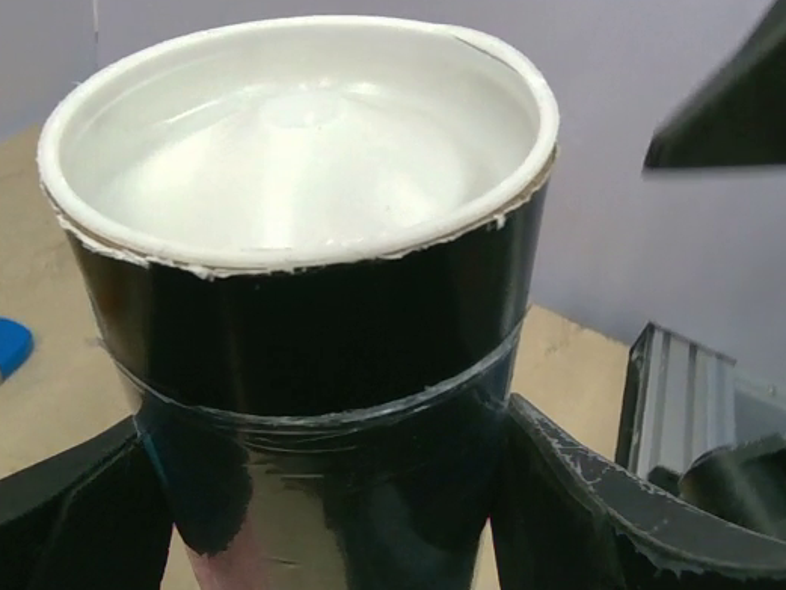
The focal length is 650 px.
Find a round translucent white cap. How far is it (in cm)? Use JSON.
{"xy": [302, 141], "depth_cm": 9.7}
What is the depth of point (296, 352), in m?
0.069
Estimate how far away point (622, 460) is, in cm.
57.6
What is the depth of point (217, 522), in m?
0.095
